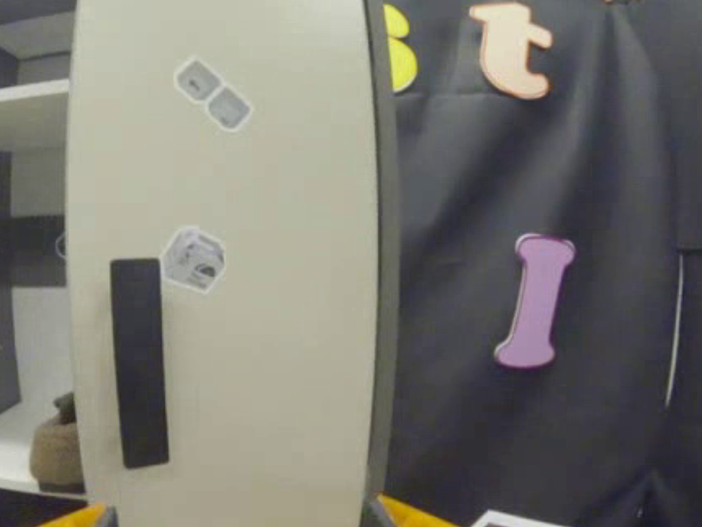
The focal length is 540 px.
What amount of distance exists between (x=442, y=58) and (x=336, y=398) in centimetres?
92.1

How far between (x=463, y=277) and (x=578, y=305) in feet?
0.871

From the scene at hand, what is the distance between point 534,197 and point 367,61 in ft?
2.316

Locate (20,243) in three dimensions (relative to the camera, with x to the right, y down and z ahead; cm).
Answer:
(-49.3, -4.5, 67.4)

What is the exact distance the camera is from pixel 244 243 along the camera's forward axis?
35.9cm

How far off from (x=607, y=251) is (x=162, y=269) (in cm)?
98.1

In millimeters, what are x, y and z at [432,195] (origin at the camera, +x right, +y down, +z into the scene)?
(167, -153, 1029)

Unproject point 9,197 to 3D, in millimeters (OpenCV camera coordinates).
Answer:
(-503, -126, 655)

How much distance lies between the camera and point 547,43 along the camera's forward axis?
3.422ft

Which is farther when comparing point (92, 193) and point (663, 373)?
point (663, 373)

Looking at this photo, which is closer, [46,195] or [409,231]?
[46,195]

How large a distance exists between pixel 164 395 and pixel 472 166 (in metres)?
0.873

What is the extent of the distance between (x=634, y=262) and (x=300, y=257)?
91.7 cm

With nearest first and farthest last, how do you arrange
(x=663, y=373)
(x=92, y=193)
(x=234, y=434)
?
(x=92, y=193)
(x=234, y=434)
(x=663, y=373)

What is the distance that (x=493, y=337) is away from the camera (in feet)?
3.380

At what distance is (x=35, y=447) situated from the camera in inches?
15.44

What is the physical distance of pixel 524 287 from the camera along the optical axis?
40.59 inches

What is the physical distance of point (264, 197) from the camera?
0.369 meters

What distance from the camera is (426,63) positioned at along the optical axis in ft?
3.442

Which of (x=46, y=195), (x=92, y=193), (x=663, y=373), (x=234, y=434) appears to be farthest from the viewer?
(x=663, y=373)

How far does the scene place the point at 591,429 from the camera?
1.029 metres

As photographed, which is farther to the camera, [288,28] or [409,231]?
[409,231]

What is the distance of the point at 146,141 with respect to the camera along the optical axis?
309mm
